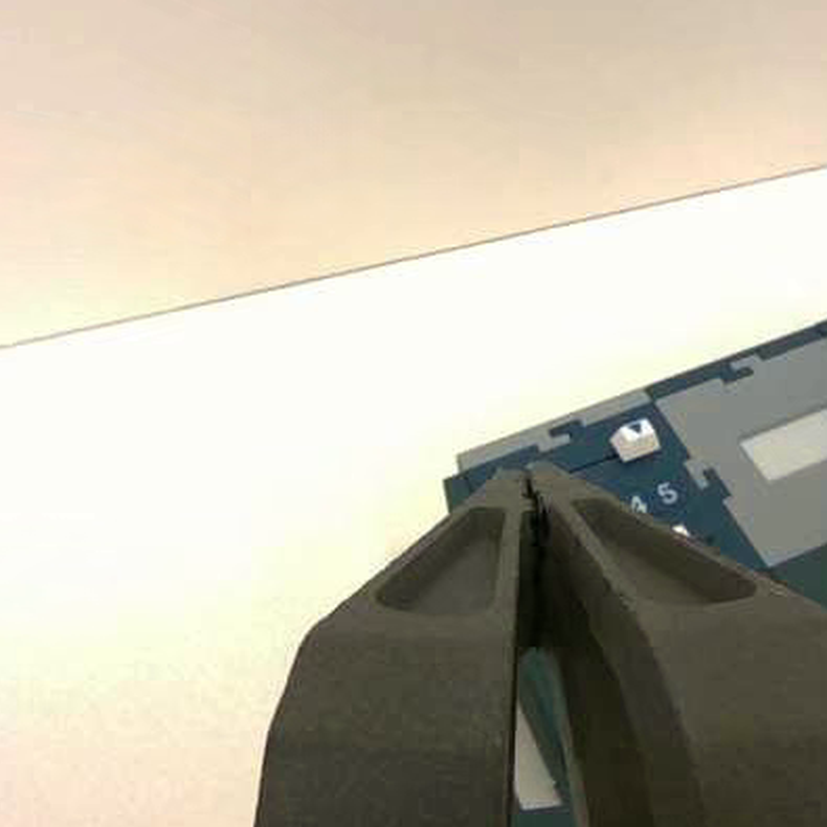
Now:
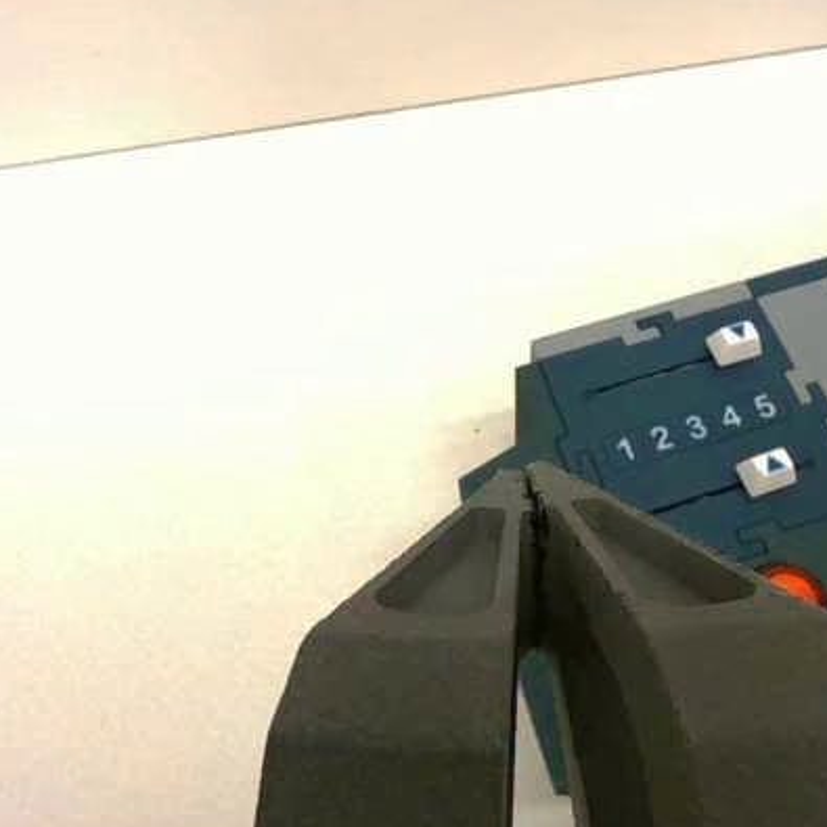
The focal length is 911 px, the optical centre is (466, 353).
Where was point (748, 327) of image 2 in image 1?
[644, 424]
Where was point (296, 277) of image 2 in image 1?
[251, 426]
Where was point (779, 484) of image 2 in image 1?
hidden
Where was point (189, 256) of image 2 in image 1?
[152, 415]
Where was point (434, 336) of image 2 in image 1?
[379, 468]
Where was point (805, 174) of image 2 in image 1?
[705, 299]
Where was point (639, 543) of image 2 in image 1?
on the gripper
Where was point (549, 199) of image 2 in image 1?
[479, 340]
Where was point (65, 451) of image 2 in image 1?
[36, 602]
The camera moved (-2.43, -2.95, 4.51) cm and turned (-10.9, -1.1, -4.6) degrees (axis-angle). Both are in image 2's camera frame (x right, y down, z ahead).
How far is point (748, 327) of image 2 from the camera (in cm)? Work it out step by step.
Match in image 1: (644, 424)
Lens distortion: small
Without the rotation = (644, 424) rotated by (10.9, 1.1, 4.6) degrees = (663, 265)
Parallax in x = 663 − 748 = -85 px
Pixels from centre = 663 − 466 = 197 px
Depth = (focal length × move right − pixels from centre × move ahead) / parallax = (911 × (-2.43) − 197 × 4.51) / (-85) = (-2213.73 − 888.47) / (-85) = -3102.2 / (-85) = 36.5 cm
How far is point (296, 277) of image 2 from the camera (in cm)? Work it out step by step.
Match in image 1: (251, 426)
Lens distortion: small
Without the rotation = (251, 426) rotated by (10.9, 1.1, 4.6) degrees = (270, 236)
Parallax in y = 236 − 277 = -41 px
Pixels from centre = 236 − 353 = -117 px
Depth = (focal length × move down − pixels from centre × move ahead) / parallax = (911 × (-2.95) − (-117) × 4.51) / (-41) = (-2687.45 − (-527.67)) / (-41) = -2159.78 / (-41) = 52.7 cm
